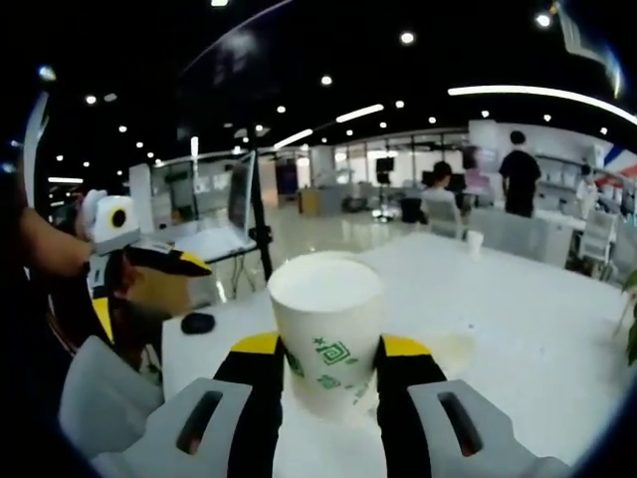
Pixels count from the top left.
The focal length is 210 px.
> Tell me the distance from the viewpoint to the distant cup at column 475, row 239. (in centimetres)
Approximately 77.4 centimetres.
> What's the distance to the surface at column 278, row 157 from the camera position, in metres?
Approximately 6.458 metres.
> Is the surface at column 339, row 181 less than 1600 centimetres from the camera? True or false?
True.
